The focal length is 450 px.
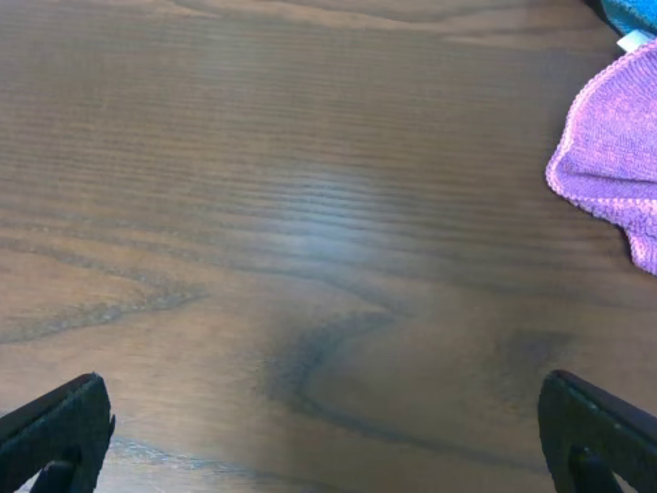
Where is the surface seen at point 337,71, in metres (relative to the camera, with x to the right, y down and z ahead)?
(0.005, -0.100, 0.254)

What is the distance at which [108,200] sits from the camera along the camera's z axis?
20.8cm

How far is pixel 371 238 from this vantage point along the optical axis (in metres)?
0.21

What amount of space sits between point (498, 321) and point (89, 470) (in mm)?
162

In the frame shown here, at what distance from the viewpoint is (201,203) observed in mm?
210

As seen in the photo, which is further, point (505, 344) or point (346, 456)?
point (505, 344)

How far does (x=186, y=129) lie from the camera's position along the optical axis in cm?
22.9

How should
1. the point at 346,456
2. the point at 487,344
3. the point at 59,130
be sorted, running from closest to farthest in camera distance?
the point at 346,456 < the point at 487,344 < the point at 59,130

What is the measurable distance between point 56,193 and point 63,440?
16.5cm

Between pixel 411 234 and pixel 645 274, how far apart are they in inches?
4.32

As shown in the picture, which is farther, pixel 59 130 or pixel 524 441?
pixel 59 130

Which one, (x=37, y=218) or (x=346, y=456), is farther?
(x=37, y=218)

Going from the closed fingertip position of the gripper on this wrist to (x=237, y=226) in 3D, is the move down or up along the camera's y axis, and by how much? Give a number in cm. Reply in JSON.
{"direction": "up", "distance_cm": 4.4}

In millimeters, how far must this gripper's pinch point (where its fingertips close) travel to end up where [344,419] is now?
84

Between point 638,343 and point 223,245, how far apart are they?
0.19 metres

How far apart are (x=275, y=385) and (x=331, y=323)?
0.112 feet

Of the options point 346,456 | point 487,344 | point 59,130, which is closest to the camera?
point 346,456

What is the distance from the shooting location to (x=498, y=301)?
198mm

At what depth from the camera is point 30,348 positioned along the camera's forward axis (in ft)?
0.58

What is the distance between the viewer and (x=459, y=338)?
0.620 ft

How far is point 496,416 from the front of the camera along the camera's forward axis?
0.18 m

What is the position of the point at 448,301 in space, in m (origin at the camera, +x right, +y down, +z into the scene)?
(0.052, 0.024, 0.196)

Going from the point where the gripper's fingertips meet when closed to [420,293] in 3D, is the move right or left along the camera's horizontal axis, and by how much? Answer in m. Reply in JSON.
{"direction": "right", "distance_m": 0.043}

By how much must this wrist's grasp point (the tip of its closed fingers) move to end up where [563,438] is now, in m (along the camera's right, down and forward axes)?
(0.049, 0.004, -0.007)

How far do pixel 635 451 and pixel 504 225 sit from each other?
0.516ft

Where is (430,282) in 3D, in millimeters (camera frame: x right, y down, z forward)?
(45, 16, 200)

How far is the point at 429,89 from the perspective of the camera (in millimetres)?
253
